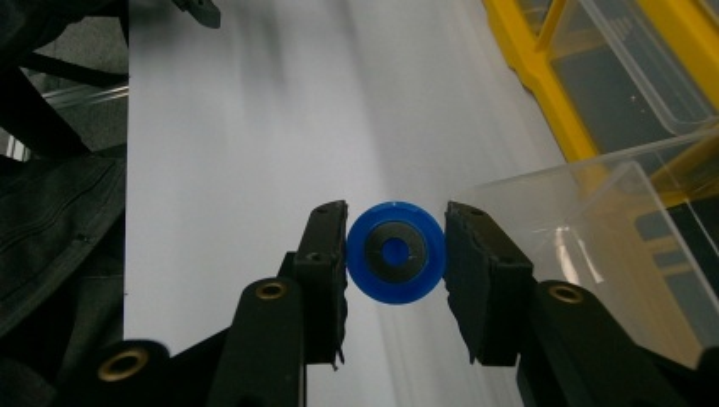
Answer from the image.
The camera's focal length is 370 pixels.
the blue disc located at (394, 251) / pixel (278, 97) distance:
248 millimetres.
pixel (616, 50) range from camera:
175 millimetres.
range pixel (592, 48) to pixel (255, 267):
245 millimetres.
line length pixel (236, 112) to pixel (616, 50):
257 millimetres.
